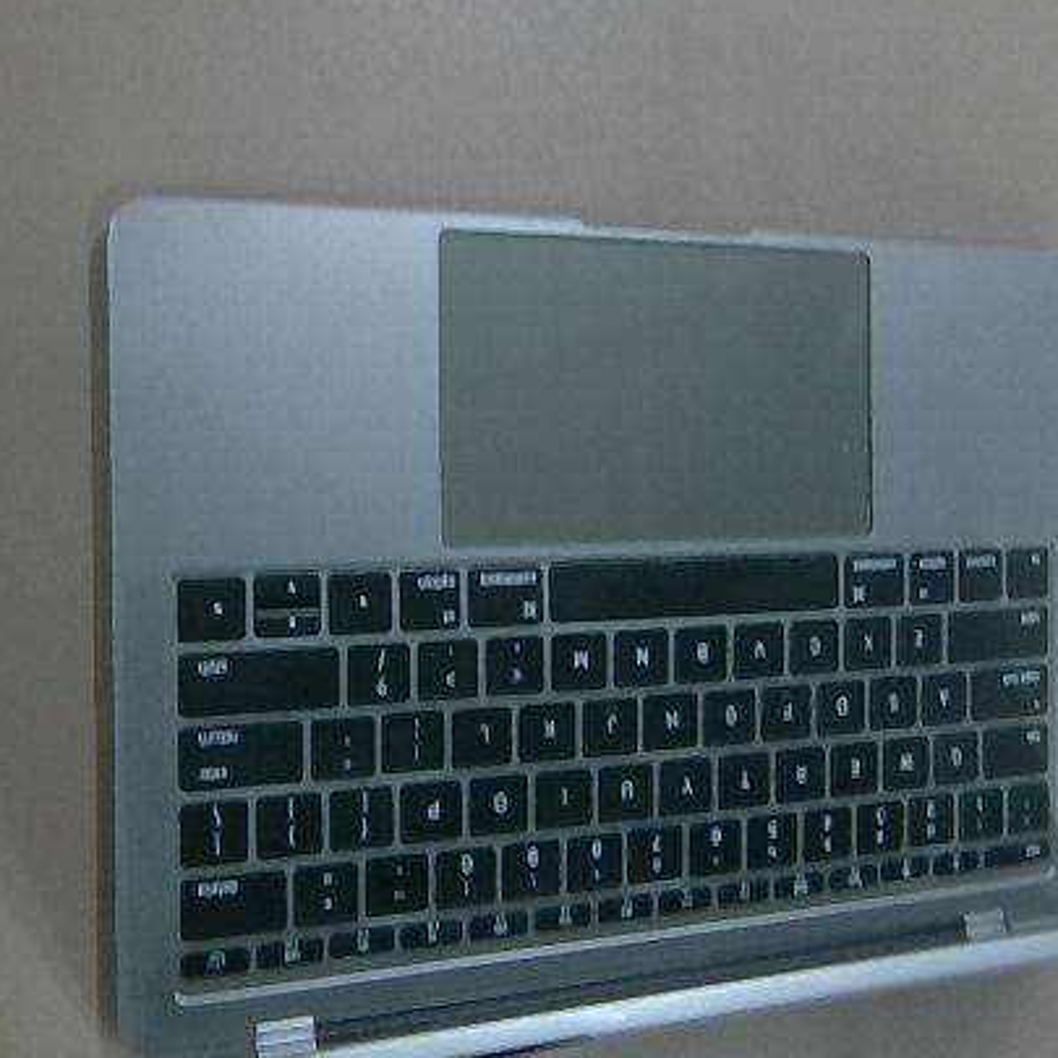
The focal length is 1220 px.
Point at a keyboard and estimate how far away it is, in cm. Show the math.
Location: (445, 761)
Edge pixels: (605, 561), (620, 945)
Size in pixels = sqrt((620 - 605)^2 + (945 - 561)^2) = 384 px
Actual size: about 10.9 cm
Depth = focal length * actual size / size in pixels = 1220 * 10.9 / 384 = 34.6 cm
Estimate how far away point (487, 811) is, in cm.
32.9
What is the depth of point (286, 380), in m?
0.312
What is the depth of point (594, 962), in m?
0.339
